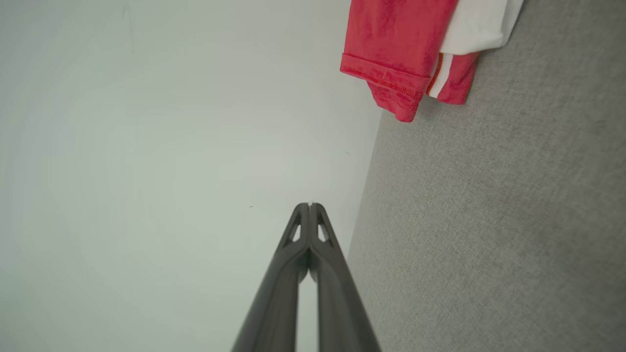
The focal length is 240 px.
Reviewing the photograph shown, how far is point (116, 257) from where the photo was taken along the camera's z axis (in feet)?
1.721

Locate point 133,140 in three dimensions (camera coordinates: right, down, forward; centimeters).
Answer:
(-33.2, -6.7, 44.2)

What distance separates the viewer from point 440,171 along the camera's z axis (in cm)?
19.4

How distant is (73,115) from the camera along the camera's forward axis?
437 millimetres

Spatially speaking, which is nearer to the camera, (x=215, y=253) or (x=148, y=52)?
(x=148, y=52)

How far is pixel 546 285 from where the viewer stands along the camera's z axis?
0.368 feet

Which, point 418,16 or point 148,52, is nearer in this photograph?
point 418,16

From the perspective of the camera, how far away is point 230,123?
0.435 metres

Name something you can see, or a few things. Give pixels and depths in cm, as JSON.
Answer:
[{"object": "garment", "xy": [400, 44], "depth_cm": 18.3}]

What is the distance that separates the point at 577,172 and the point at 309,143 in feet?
1.243

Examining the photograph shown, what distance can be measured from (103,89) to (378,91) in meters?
0.483

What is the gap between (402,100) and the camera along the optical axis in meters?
0.193

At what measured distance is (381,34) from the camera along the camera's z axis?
0.198 meters

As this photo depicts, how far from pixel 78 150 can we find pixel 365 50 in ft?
1.860

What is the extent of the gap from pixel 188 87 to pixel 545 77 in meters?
0.460

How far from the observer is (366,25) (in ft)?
0.687

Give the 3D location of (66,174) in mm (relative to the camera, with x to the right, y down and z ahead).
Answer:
(-503, -4, 476)

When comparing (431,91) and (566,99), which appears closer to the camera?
(566,99)
